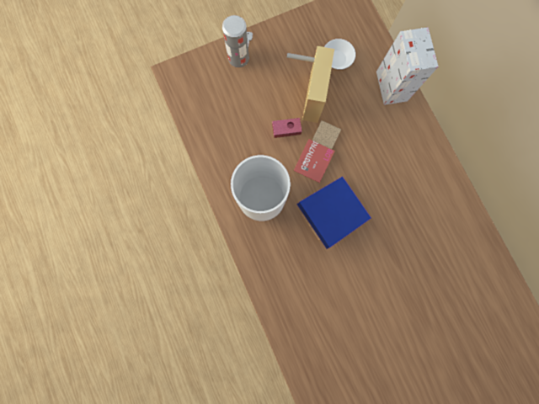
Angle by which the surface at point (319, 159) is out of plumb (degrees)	80
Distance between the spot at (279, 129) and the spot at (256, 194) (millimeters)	169
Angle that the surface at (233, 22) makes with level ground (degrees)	0
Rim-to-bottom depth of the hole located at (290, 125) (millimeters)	12
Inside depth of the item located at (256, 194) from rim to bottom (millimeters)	161
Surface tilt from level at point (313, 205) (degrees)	22
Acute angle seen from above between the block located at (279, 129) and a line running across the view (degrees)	8
